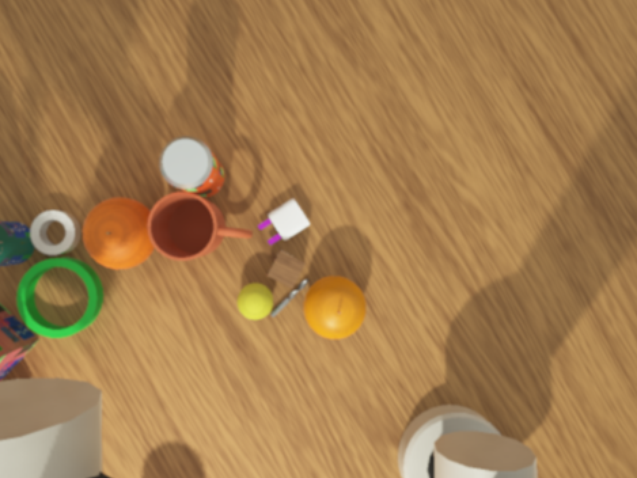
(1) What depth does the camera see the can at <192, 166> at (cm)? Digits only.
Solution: 49.2
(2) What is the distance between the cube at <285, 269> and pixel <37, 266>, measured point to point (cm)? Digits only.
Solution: 29.7
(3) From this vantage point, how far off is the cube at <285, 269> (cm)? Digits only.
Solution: 60.1
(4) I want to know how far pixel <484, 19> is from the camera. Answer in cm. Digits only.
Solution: 65.5
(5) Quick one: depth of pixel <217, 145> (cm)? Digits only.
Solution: 62.6
